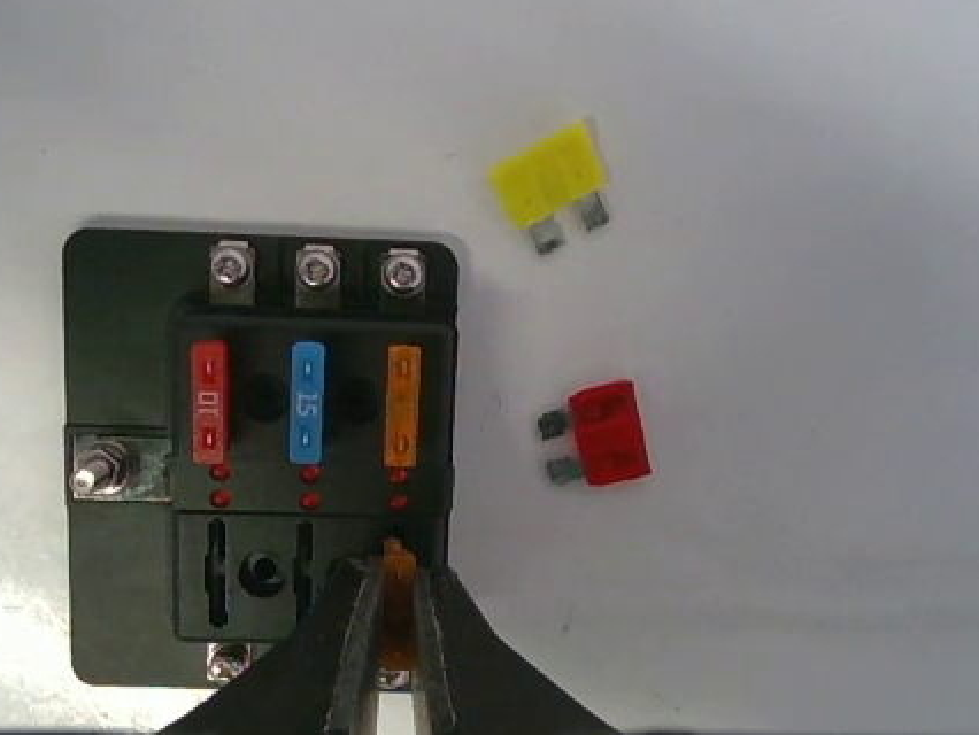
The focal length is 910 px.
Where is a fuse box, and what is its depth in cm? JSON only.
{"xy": [260, 377], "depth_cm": 15.1}
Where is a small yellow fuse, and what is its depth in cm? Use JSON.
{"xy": [557, 175], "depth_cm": 16.6}
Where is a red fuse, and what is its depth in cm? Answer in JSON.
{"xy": [603, 421], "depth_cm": 17.2}
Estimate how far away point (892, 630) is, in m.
0.186
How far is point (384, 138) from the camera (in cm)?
16.4
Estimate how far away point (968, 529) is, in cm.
18.3
